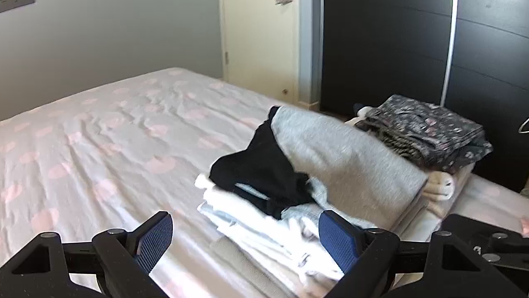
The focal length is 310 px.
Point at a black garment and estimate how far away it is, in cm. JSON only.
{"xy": [262, 173], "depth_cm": 34.8}
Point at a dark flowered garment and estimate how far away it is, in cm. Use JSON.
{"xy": [426, 131], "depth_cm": 49.2}
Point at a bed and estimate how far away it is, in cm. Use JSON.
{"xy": [51, 157], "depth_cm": 71.6}
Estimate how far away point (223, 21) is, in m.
2.321
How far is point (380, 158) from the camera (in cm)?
38.3
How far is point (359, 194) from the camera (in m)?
0.345
